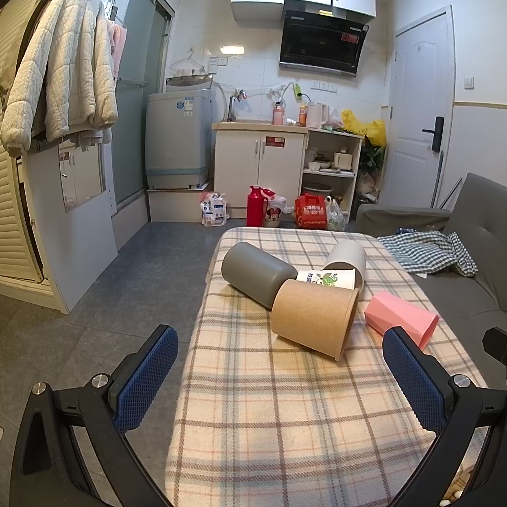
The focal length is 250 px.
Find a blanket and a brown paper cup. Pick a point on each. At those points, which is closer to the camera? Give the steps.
Blanket: at (423, 252), depth ≈ 95.8 cm
Brown paper cup: at (312, 315), depth ≈ 26.4 cm
Comparison: 26.4 < 95.8
Closer: brown paper cup
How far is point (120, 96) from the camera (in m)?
1.15
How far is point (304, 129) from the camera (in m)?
1.77
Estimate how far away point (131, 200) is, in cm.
161.8
